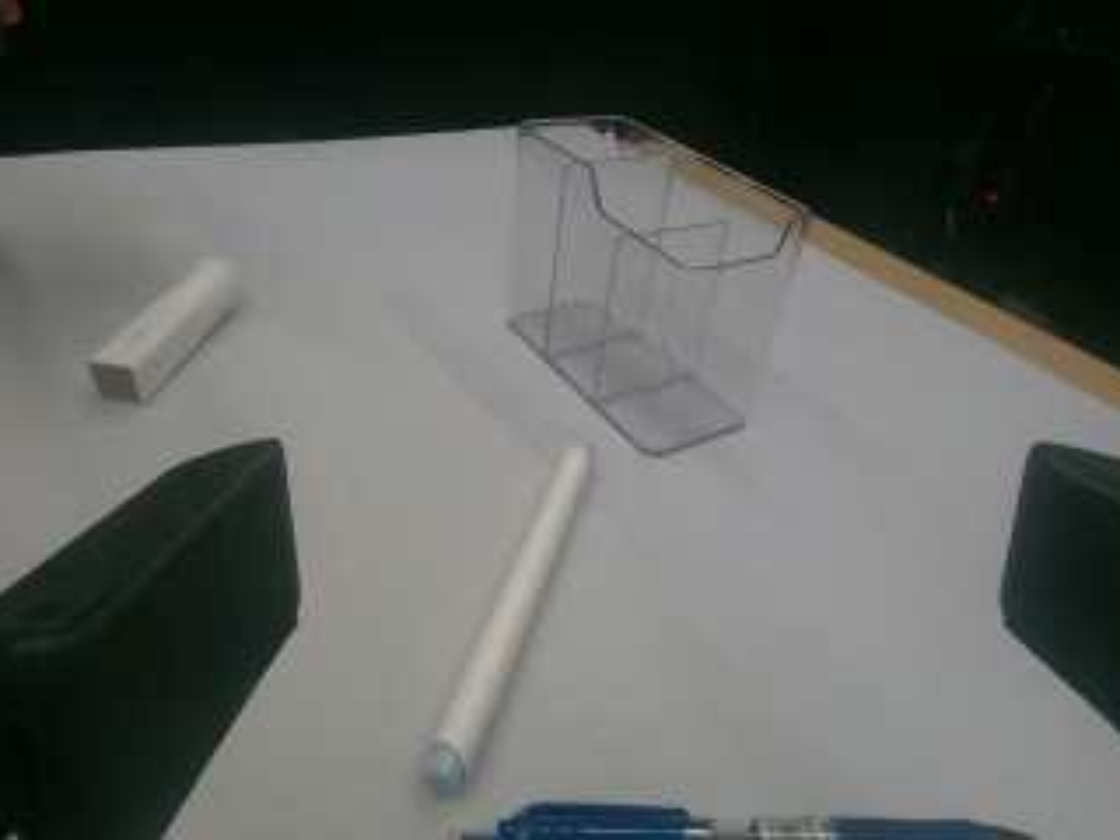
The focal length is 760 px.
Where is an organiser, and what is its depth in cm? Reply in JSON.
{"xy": [659, 260], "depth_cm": 27.5}
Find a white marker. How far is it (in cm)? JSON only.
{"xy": [498, 645], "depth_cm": 22.1}
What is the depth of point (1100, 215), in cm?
163.3
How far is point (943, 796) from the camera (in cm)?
20.7
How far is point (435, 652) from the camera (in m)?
0.228
